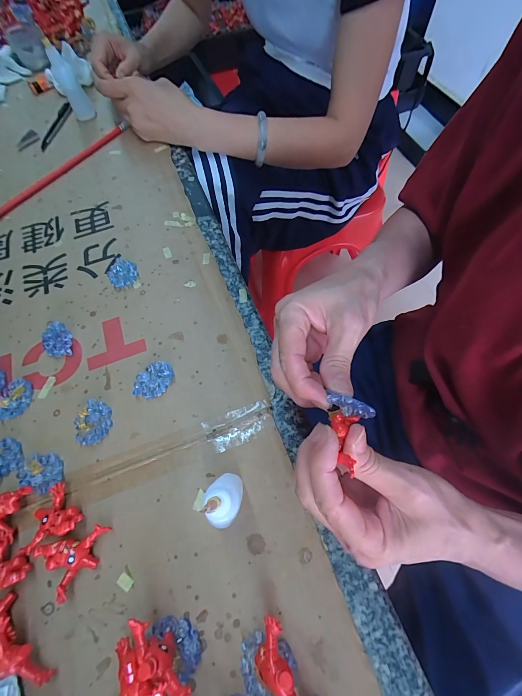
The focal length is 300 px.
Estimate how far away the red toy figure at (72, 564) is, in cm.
22.3
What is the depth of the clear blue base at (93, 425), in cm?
26.8
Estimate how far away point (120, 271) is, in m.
0.334
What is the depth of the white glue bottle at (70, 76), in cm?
43.6
